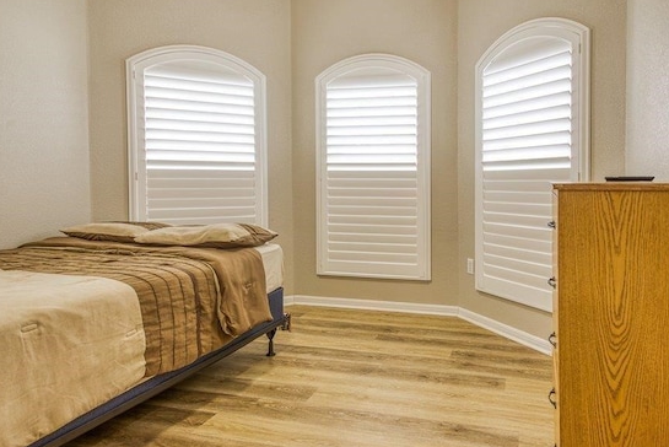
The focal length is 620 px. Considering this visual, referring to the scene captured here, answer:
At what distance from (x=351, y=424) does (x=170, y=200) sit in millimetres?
2554

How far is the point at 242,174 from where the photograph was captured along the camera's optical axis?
195 inches

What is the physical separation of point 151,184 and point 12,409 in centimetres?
294

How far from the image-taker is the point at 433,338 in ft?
13.8

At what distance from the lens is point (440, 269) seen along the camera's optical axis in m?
4.92

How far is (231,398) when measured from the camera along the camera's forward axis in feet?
9.96

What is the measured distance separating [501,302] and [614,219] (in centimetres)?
277

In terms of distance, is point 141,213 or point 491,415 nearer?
point 491,415

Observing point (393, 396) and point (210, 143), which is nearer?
point (393, 396)

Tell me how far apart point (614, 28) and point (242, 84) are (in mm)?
2700

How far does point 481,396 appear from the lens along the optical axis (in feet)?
10.1

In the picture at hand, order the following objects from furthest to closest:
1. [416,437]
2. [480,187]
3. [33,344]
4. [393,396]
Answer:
[480,187]
[393,396]
[416,437]
[33,344]

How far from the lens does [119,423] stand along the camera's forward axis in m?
2.72

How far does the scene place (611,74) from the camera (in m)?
3.48

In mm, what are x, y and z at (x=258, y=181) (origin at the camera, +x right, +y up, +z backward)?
(-621, 345, -5019)

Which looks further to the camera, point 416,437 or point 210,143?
point 210,143

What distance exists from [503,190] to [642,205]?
8.54 feet

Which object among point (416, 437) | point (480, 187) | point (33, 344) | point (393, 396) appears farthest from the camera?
point (480, 187)

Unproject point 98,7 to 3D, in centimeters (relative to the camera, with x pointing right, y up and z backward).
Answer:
(-167, 153, -435)

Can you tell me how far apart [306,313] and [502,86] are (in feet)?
7.43

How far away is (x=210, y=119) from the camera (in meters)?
4.76

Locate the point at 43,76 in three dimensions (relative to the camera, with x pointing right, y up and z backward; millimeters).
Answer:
(-1869, 942, -3935)

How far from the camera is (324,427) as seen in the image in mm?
2662
